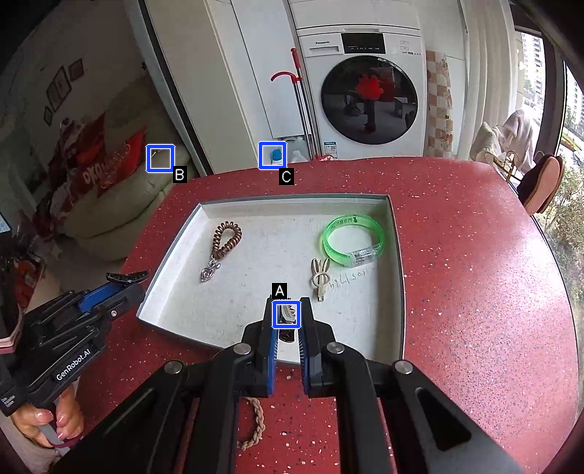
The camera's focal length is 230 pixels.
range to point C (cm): 116
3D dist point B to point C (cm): 59
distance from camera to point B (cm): 87
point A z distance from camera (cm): 12
